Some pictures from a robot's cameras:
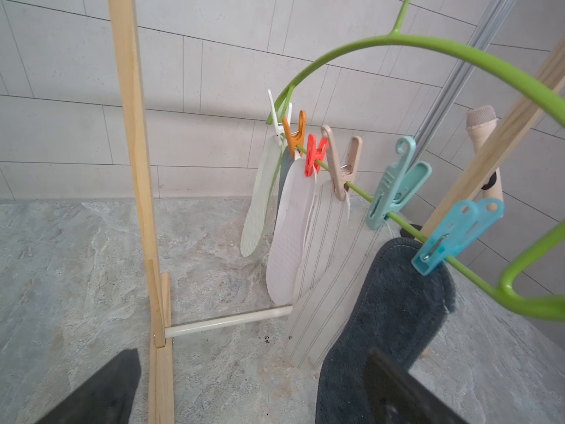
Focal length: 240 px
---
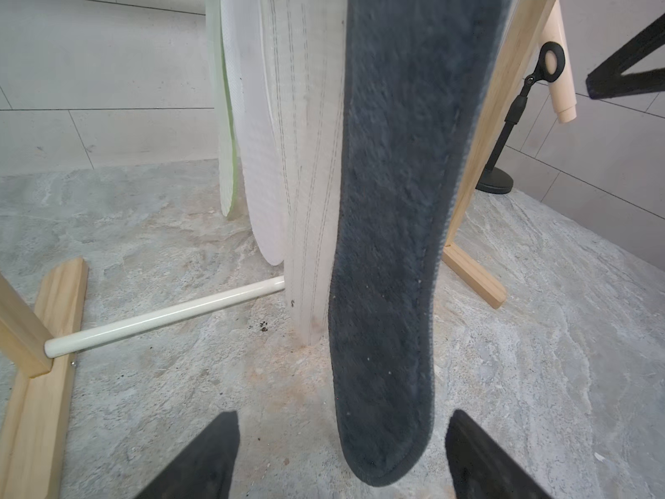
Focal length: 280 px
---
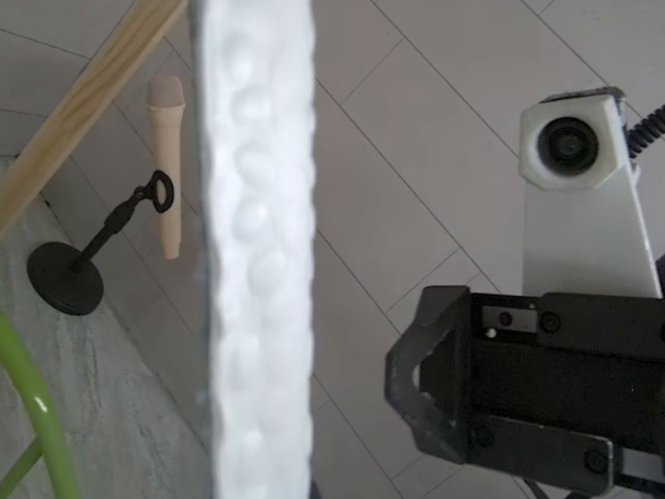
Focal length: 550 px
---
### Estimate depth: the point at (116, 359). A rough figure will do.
about 74 cm

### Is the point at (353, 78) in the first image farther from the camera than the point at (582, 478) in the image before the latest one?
yes

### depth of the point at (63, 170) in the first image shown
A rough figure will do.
about 46 cm

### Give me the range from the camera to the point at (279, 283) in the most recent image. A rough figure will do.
about 7 cm

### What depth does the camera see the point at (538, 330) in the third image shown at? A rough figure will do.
about 25 cm

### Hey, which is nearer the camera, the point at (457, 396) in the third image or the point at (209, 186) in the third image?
the point at (209, 186) in the third image

